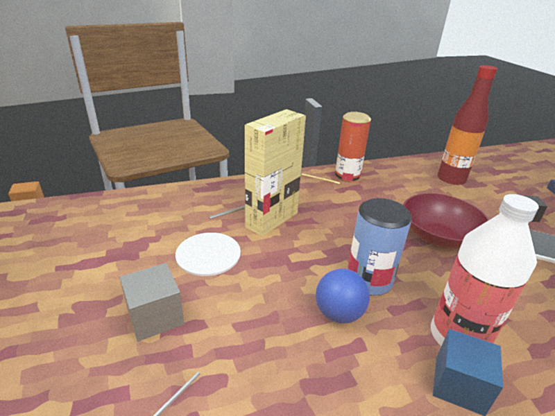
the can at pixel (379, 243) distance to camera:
0.475 meters.
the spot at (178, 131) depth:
1.587 meters.
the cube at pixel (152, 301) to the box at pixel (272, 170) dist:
0.256 meters.
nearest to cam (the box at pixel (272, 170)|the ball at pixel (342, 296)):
The ball.
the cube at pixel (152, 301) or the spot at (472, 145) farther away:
The spot at (472, 145).
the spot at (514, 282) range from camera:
0.383 meters.
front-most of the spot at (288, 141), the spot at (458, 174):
The spot at (288, 141).
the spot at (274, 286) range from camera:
0.536 meters.
